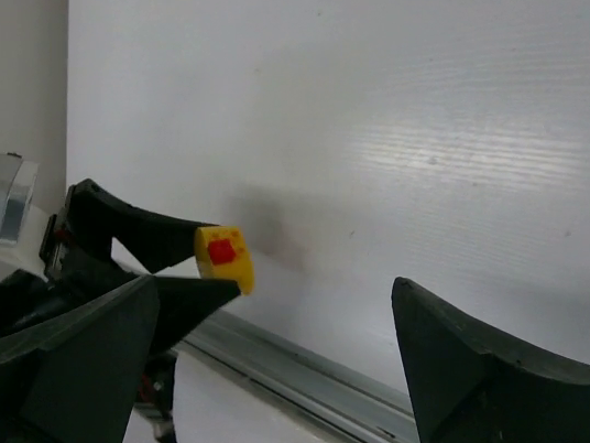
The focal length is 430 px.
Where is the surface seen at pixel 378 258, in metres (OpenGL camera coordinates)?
(0.063, -0.028, -0.326)

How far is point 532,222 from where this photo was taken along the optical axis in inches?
10.09

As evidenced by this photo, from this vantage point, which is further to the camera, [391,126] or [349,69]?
[349,69]

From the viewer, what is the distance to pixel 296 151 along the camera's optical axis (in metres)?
0.375

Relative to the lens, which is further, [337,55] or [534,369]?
[337,55]

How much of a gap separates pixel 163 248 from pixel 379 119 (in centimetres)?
20.4

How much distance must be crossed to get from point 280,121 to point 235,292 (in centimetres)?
15.7

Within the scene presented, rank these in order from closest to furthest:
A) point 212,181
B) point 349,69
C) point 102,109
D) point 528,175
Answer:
point 528,175
point 349,69
point 212,181
point 102,109

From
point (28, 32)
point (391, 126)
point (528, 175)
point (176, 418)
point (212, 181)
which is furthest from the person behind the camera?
point (28, 32)

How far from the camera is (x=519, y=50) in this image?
258 millimetres

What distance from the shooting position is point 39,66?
68.9cm

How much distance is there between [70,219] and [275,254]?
17.2cm

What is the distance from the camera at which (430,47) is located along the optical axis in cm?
29.3

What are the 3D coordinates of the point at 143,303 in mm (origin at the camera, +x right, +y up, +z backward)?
(-48, -26, -135)

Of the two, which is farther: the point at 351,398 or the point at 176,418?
the point at 176,418

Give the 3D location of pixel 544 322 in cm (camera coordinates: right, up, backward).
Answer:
(14.7, -6.0, -25.3)

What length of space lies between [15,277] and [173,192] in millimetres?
221

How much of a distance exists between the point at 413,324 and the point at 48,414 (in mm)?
92

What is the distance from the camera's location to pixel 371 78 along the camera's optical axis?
0.323 meters

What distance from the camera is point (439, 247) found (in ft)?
0.965

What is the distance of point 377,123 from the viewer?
0.322 metres

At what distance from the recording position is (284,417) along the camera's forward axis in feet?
1.279

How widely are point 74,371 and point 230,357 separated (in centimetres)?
37.9
